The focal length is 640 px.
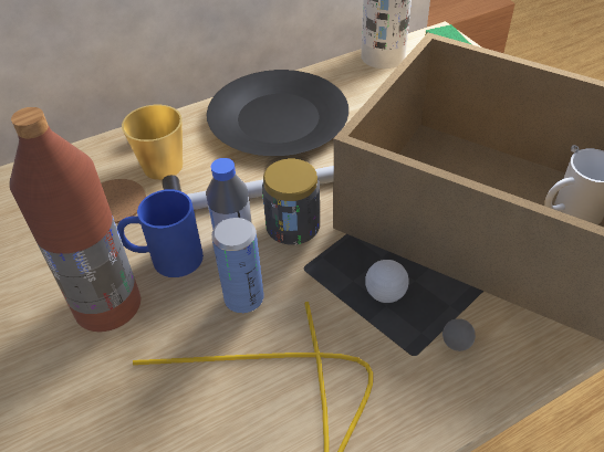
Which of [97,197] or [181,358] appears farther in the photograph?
[181,358]

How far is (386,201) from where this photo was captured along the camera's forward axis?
2.754ft

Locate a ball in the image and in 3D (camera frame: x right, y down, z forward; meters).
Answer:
(386, 281), at (0.108, 0.070, 0.805)

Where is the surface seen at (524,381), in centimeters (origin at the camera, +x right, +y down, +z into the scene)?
(26.8, 18.8, 75.8)

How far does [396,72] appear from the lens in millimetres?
914

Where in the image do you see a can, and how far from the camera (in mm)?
[238,264], 763 mm

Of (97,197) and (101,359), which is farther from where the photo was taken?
(101,359)

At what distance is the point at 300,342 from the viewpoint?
2.649 ft

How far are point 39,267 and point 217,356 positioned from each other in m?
0.306

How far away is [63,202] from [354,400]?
39.4 centimetres

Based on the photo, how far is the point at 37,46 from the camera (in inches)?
40.64

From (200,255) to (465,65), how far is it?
0.495 metres

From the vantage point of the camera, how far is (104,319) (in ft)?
2.660

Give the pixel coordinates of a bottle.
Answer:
(72,224)

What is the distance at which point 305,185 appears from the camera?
2.801 ft

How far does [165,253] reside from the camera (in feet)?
2.783

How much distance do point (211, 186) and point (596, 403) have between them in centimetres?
128.6

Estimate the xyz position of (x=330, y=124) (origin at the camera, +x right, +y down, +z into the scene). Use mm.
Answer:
(48, -175, 1089)

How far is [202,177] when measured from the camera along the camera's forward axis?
1.024 metres
